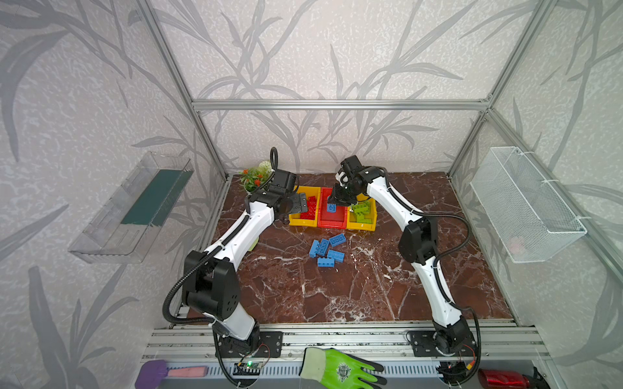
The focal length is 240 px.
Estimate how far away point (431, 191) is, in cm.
116.0
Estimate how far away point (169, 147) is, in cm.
86.7
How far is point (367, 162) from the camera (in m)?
1.223
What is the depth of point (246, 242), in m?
0.515
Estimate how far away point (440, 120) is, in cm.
104.4
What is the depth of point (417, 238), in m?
0.609
